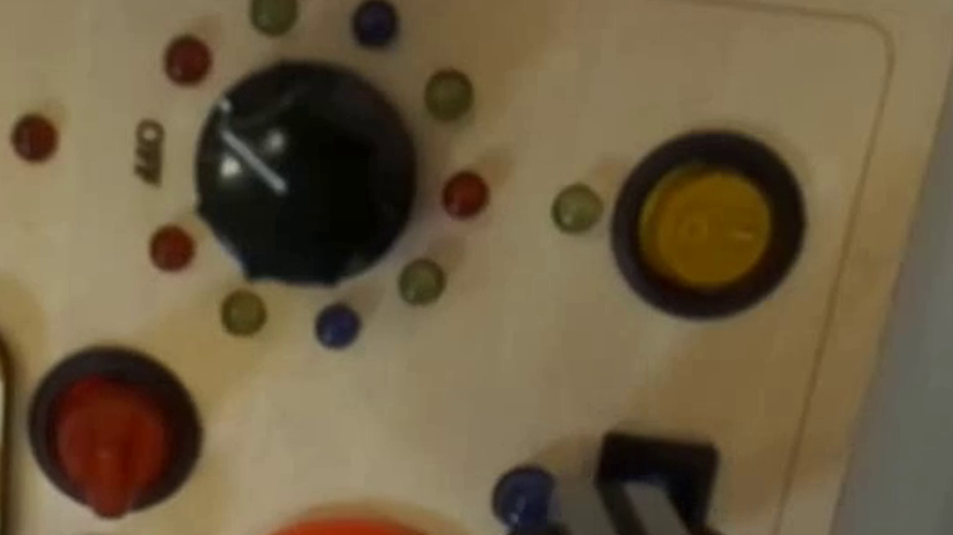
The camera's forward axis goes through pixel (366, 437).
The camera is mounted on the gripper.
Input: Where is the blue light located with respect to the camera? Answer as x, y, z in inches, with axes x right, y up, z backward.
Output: [0.9, -0.3, -6.9]
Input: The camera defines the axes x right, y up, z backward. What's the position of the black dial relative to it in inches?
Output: [-0.2, 1.2, -6.1]
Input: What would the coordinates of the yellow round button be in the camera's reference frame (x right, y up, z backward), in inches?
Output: [1.7, 1.0, -6.3]
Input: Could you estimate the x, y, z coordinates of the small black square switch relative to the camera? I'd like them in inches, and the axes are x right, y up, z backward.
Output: [1.5, -0.1, -6.7]
